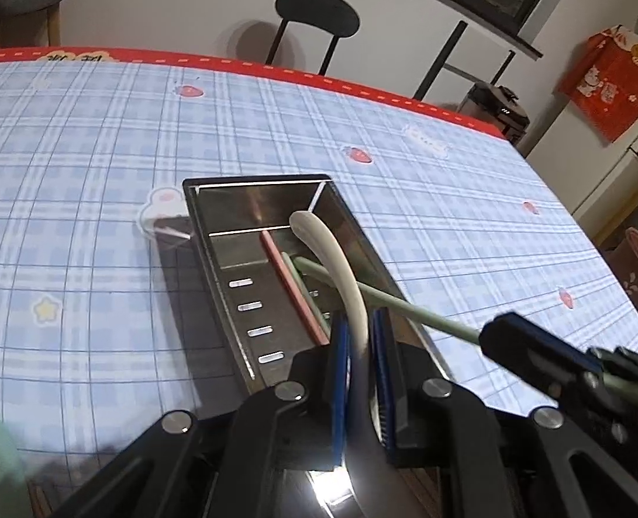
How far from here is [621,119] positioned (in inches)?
44.28

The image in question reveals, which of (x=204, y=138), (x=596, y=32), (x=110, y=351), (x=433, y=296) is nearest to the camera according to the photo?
(x=110, y=351)

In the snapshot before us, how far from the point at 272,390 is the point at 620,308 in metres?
0.511

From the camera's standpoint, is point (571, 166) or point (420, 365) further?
point (571, 166)

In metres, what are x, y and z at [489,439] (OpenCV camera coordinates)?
(0.034, 0.038, 0.061)

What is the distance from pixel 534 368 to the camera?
11.0cm

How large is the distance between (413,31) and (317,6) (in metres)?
0.498

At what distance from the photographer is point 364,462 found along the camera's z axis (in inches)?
3.40

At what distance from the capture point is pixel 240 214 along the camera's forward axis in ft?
0.717

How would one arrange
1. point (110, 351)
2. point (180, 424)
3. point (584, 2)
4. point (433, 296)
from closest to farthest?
1. point (180, 424)
2. point (110, 351)
3. point (433, 296)
4. point (584, 2)

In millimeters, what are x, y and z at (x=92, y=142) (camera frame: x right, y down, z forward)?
(-180, -85, 230)

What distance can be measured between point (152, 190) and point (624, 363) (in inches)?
11.30

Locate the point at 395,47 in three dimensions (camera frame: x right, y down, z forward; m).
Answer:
(0.272, -0.793, 1.158)

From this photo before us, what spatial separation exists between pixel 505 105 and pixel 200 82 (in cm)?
114.6

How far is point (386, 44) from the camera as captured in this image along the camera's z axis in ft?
3.743

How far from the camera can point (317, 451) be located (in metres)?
0.069

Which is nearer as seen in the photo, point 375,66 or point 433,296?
point 433,296

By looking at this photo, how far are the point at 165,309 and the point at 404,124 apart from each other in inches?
15.14

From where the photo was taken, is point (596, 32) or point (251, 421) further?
point (596, 32)

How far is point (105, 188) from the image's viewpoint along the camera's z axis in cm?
21.1

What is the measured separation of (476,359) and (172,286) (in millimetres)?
206

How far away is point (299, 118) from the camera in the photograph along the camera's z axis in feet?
1.156

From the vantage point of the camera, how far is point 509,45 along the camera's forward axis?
122.6 cm
